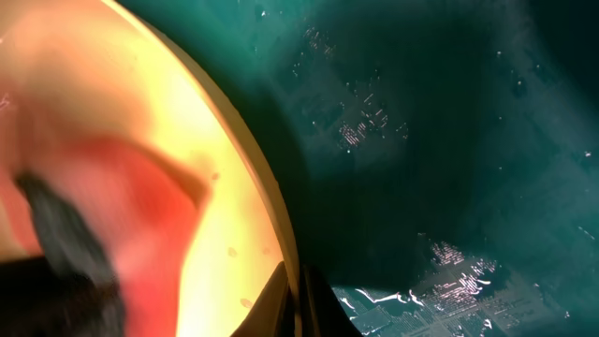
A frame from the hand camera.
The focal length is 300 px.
Between point (462, 235) and point (190, 292), the more distant from the lens is point (190, 292).
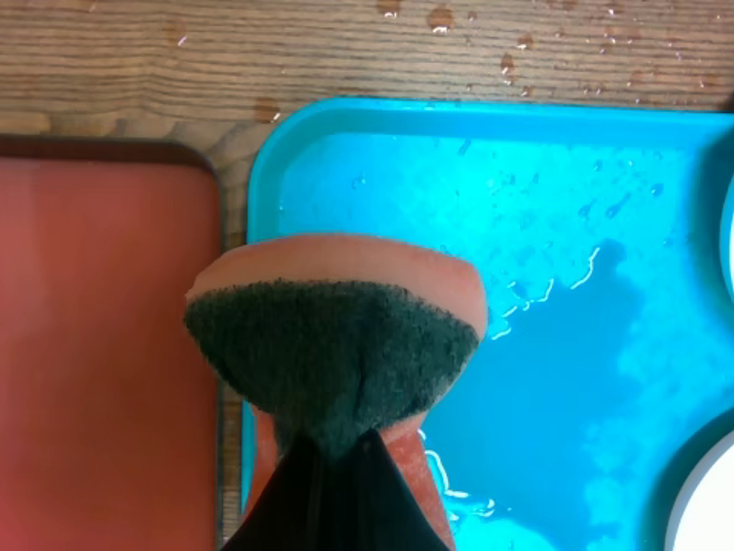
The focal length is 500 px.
Between point (259, 319) and point (196, 450), the more distant from the lens is point (196, 450).
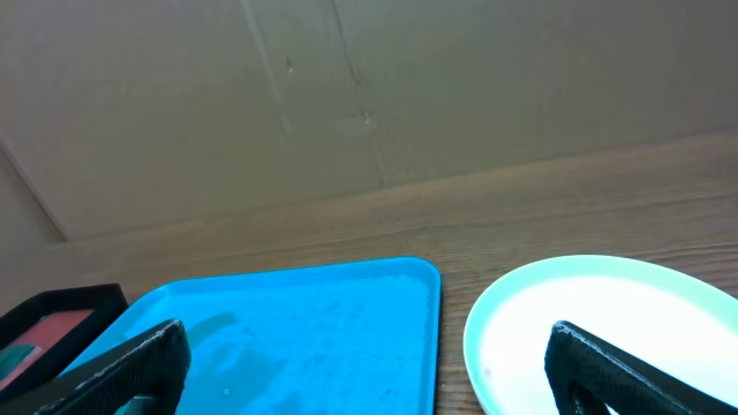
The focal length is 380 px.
Between point (566, 250) and point (218, 201), the more distant from the lens is point (218, 201).
